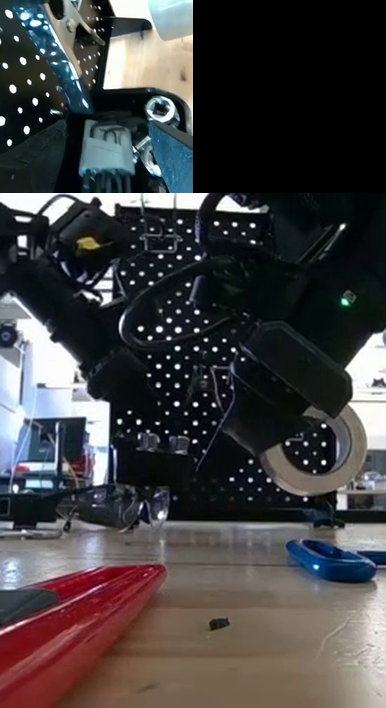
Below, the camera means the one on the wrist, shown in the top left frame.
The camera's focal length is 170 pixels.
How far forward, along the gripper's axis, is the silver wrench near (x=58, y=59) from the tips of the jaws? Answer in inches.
The remaining forward travel before the fingers are even with the silver wrench near (x=58, y=59) is 0.5 inches.
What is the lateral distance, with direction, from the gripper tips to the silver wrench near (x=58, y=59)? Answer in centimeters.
Relative to the jaws, the side-to-side position of the silver wrench near (x=58, y=59) is 3.2 centimeters to the left.
